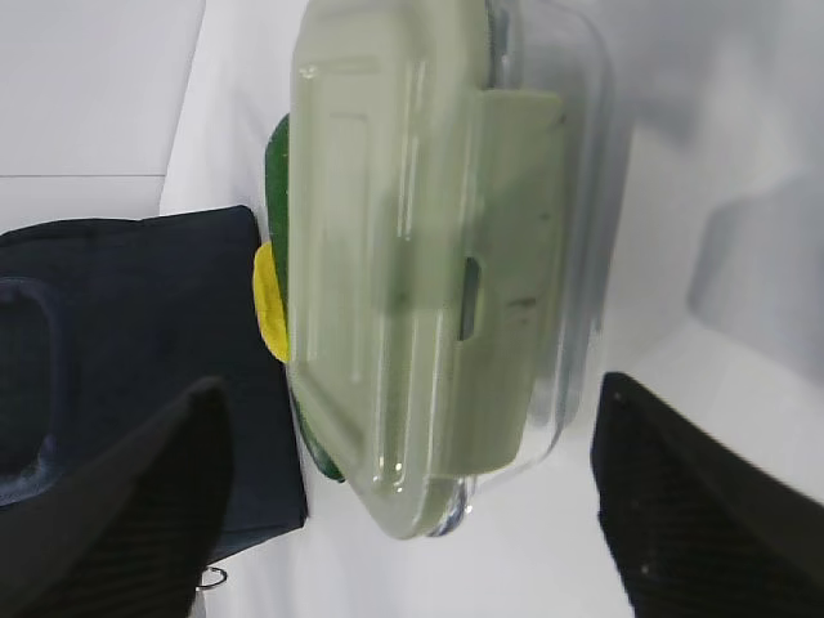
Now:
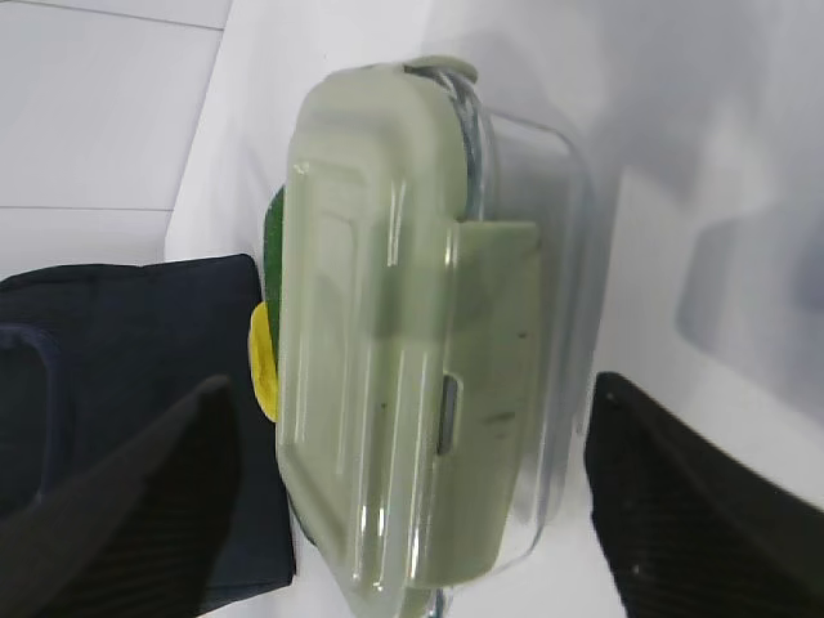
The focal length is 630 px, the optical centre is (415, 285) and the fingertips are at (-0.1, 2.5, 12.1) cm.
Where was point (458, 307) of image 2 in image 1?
[480, 186]
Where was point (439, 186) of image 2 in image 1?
[461, 50]
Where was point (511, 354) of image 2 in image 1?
[533, 237]
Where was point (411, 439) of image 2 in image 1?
[432, 327]
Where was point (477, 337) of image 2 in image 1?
[498, 219]
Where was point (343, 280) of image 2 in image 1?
[355, 181]
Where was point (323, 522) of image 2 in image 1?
[341, 431]
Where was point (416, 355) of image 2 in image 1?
[437, 240]
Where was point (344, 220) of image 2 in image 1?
[356, 117]
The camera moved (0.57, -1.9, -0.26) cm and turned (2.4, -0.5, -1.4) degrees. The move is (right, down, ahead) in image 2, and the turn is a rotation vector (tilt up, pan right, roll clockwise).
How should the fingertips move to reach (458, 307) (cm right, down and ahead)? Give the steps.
Match in image 1: (480, 186)
Lens distortion: small
With the camera's turn undone = (480, 186) rotated by (-2.4, 0.5, 1.4) degrees = (487, 214)
Parallax in y = 214 - 307 = -93 px
Pixels from centre = 214 - 285 = -71 px
Depth = (focal length · move down - pixels from centre · move ahead) / parallax = (630 · (-1.9) - (-71) · (-0.26)) / (-93) = (-1197 - 18.46) / (-93) = -1215.46 / (-93) = 13.1 cm
Right of the camera = (x - centre x) · depth / focal length = (458 - 415) · 13.1 / 630 = 0.9 cm
Down from the camera = (y - centre y) · depth / focal length = (307 - 285) · 13.1 / 630 = 0.5 cm
Offset = (right, down, depth) - fingertips = (0.9, 0.5, 13.1) - (-0.1, 2.5, 12.1) = (1.0, -2.0, 1.0) cm
Is that point where the fingertips would close? no
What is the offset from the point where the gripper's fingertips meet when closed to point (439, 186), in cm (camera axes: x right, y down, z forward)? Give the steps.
Match in image 1: (461, 50)
Lens distortion: small
With the camera's turn undone = (461, 50) rotated by (-2.4, 0.5, 1.4) degrees = (471, 81)
Parallax in y = 81 - 186 = -105 px
Pixels from centre = 81 - 285 = -204 px
Depth = (focal length · move down - pixels from centre · move ahead) / parallax = (630 · (-1.9) - (-204) · (-0.26)) / (-105) = (-1197 - 53.04) / (-105) = -1250.04 / (-105) = 11.9 cm
Right of the camera = (x - centre x) · depth / focal length = (439 - 415) · 11.9 / 630 = 0.5 cm
Down from the camera = (y - centre y) · depth / focal length = (186 - 285) · 11.9 / 630 = -1.9 cm
Offset = (right, down, depth) - fingertips = (0.5, -1.9, 11.9) - (-0.1, 2.5, 12.1) = (0.6, -4.4, -0.2) cm
Is that point where the fingertips would close? no
